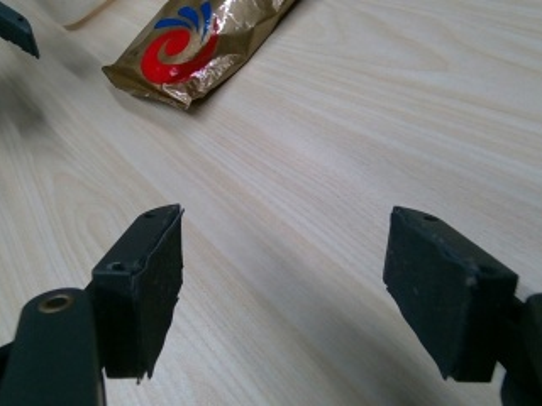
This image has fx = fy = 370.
Q: Report the point-to-point distance between point (34, 222) and the packet @ (199, 46).
A: approximately 13.9 cm
Q: Point (33, 315) vs the packet @ (199, 46): is the first one farther from the camera? Answer yes or no.
A: no
Q: depth from camera for point (34, 222)
A: approximately 20.4 cm
Q: Is point (237, 315) nearer the camera than point (180, 22), or is it the reverse?
A: point (237, 315)
Q: In this picture, how far from the camera is point (304, 19)?
A: approximately 22.4 cm
Q: In this photo, does point (236, 66) lie less than 35 cm from the point the shot was taken from? Answer yes or no.
A: yes
Q: what depth is point (342, 32) at
A: approximately 20.7 cm
